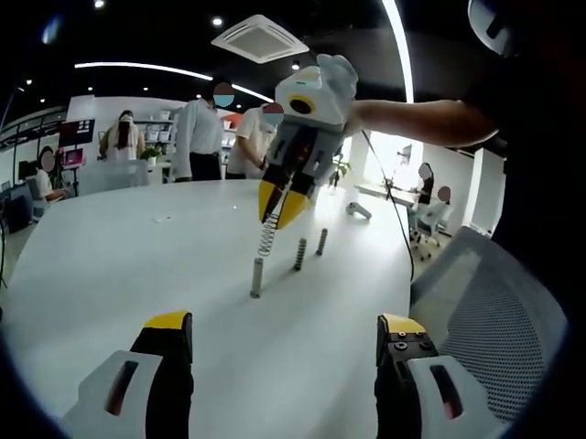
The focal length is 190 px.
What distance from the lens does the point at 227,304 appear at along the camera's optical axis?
9.12 inches

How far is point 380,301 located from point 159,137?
5.167 m

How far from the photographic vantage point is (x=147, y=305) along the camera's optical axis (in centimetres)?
18.7

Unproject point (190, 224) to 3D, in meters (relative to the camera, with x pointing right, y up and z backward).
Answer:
(-0.253, 0.007, -0.458)

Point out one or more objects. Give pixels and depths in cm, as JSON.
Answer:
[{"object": "spring", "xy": [267, 235], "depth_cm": 22.1}]

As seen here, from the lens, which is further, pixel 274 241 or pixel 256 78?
pixel 256 78

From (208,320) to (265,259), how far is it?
0.181 metres

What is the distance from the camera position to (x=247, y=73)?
10.507 ft

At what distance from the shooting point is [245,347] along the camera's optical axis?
0.174 metres

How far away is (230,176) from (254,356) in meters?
1.559

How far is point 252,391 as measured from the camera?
0.124 meters

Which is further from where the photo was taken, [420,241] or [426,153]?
[426,153]

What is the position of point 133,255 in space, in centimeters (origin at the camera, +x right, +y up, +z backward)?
(-28.9, -5.3, -27.3)

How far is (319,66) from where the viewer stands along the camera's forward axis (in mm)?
144

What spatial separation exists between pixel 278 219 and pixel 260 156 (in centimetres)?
142.6

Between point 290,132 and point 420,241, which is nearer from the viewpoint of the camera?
point 290,132

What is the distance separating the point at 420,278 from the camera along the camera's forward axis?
0.322 m

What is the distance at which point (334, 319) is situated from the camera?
0.233 meters
